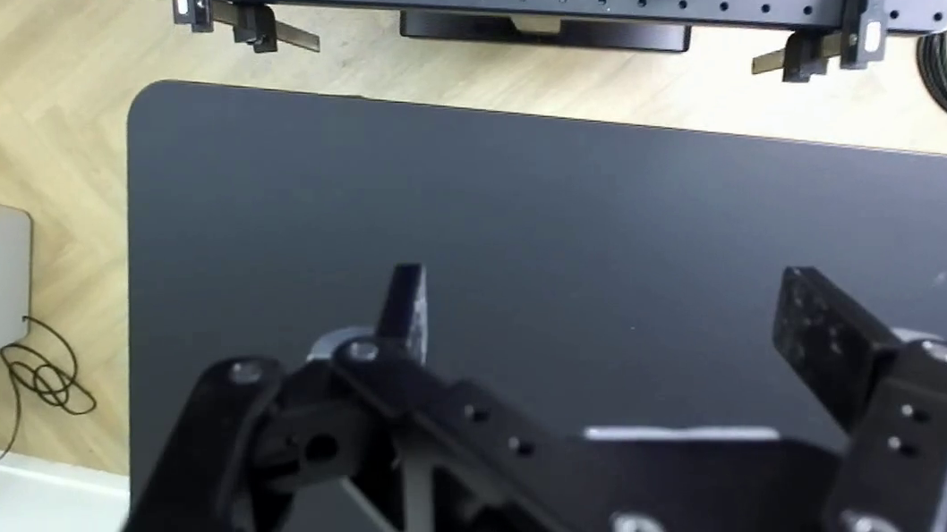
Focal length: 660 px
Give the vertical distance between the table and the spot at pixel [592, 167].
0.000 metres
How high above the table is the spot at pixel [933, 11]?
0.155 metres
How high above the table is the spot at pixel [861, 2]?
0.179 metres
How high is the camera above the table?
0.679 metres
